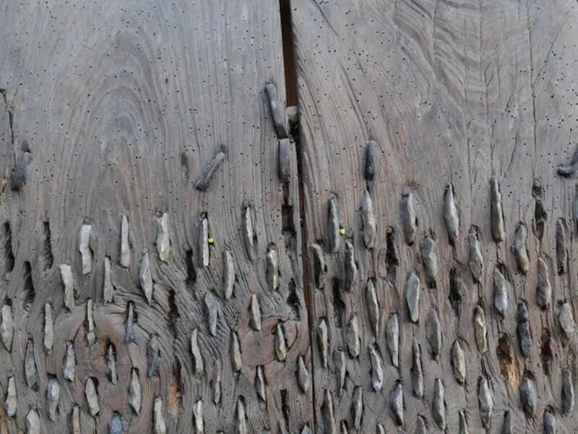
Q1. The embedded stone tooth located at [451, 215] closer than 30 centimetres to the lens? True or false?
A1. False

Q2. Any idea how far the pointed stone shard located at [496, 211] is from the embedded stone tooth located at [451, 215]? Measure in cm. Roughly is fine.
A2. My estimate is 3 centimetres.

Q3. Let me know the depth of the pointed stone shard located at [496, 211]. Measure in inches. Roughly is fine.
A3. Approximately 22 inches.

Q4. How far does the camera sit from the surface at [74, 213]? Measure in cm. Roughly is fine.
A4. It's 56 centimetres away.

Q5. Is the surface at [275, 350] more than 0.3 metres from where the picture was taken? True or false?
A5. True

